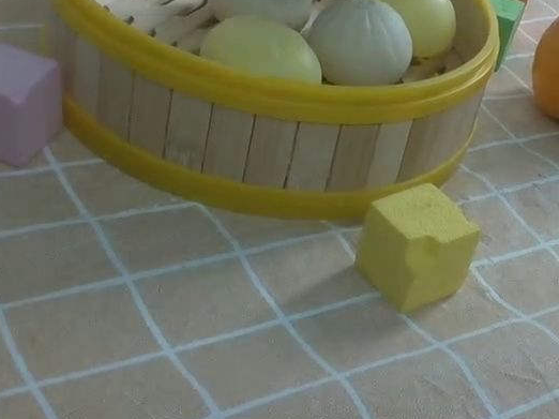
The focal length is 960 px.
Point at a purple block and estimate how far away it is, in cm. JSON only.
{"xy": [1, 83], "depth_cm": 39.4}
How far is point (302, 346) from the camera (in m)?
0.37
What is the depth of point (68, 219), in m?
0.39
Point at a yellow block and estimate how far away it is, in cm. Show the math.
Location: (420, 238)
Endpoints: (372, 203), (458, 289)
Size in the image = √((458 - 372)² + (289 - 203)²) = 122 px
Actual size ≈ 5.4 cm
Distance from the camera = focal length · actual size / size in the image = 960 · 5.4 / 122 = 42.5 cm
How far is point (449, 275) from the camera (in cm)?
40.7
